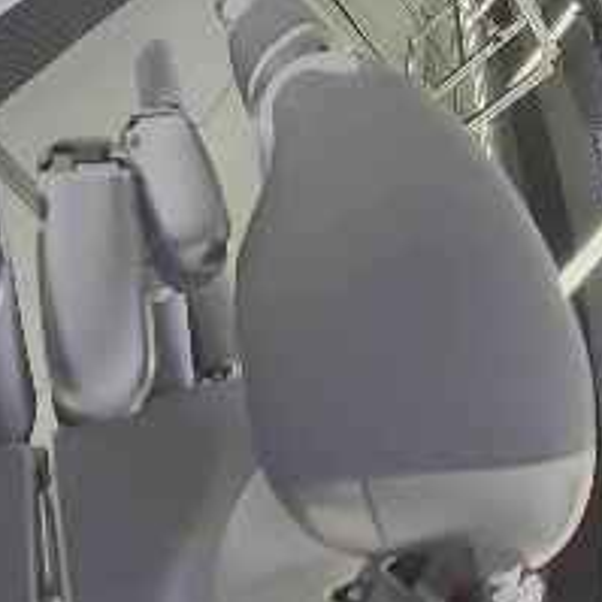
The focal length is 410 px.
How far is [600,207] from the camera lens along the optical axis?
5.903 ft

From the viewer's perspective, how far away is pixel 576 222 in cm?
191.4

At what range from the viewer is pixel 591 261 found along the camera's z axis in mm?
1611

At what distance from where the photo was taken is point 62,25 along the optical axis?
303 mm

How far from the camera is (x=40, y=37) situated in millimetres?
281

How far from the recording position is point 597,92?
74.42 inches
